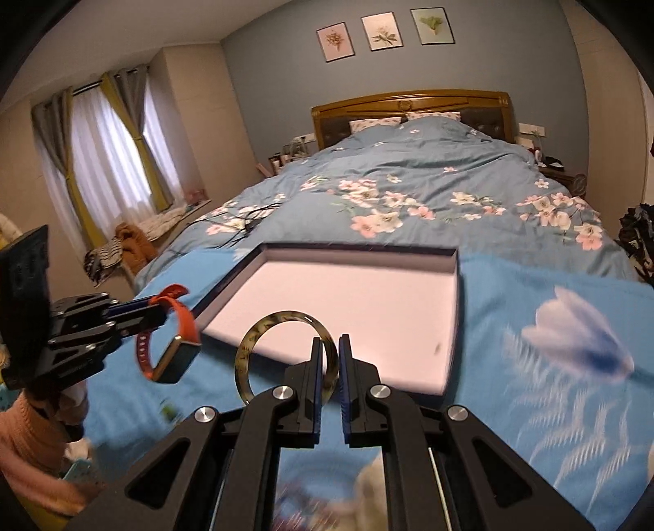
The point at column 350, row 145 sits 1.70 meters from the camera.
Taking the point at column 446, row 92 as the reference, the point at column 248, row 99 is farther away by 0.77 meters.
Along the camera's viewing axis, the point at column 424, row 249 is 0.29 meters out.
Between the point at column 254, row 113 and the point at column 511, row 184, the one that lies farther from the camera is the point at column 254, row 113.
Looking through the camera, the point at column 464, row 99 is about 1.39 meters away.
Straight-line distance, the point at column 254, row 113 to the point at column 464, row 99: 2.19 meters.
